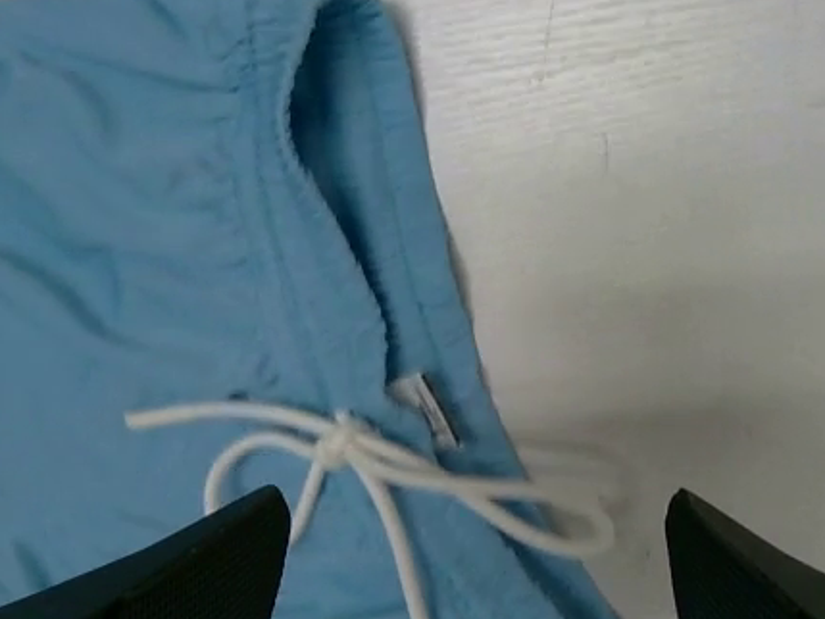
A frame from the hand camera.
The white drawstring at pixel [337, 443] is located 0.136 m from the end effector's fingertips.
